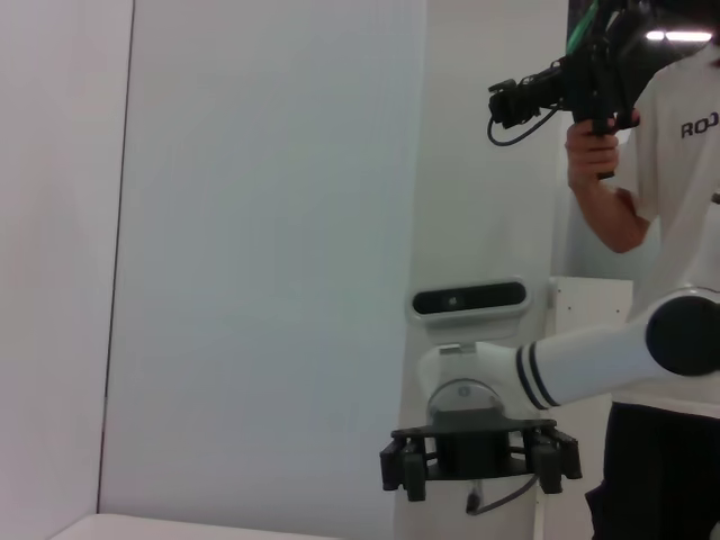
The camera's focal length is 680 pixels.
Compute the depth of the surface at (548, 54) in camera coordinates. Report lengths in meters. ~1.881m
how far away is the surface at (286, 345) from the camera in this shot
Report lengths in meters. ~0.886m
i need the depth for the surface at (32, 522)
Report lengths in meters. ~0.745m
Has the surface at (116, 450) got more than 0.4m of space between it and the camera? Yes
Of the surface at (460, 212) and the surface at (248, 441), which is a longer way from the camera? The surface at (460, 212)
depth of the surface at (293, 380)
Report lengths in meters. ~0.882m
